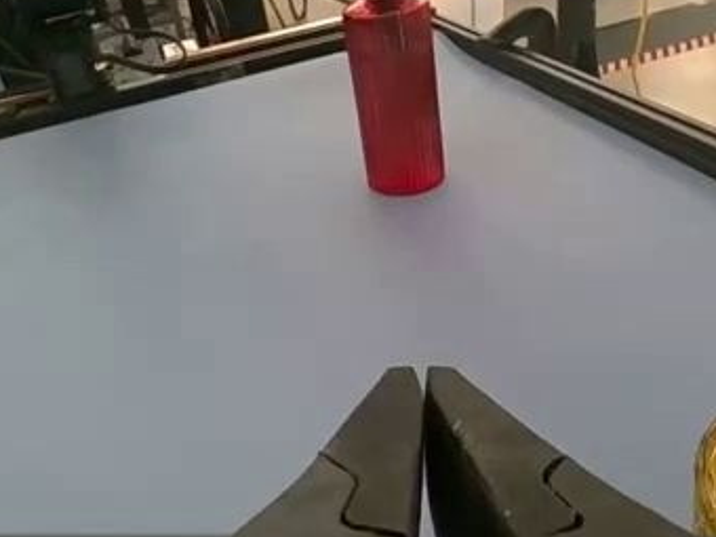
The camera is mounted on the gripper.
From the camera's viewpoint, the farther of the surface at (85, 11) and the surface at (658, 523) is the surface at (85, 11).
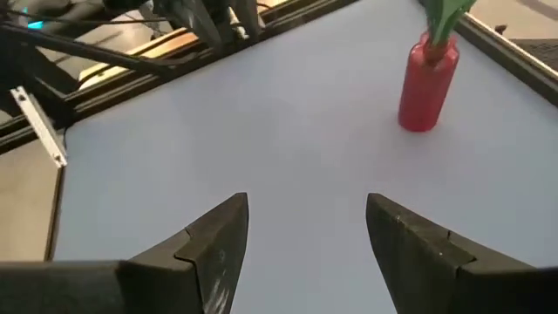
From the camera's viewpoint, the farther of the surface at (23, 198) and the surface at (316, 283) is the surface at (23, 198).
